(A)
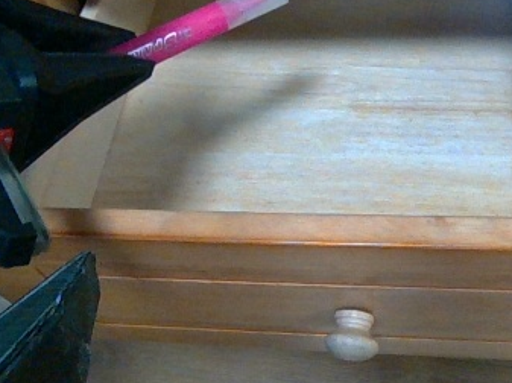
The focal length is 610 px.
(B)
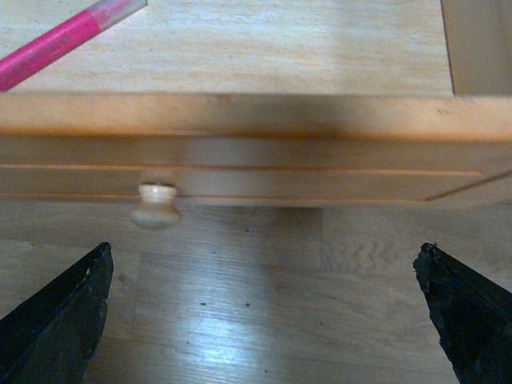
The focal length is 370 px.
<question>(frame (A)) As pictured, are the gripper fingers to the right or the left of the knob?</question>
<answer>left</answer>
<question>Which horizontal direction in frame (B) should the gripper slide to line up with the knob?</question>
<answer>left</answer>
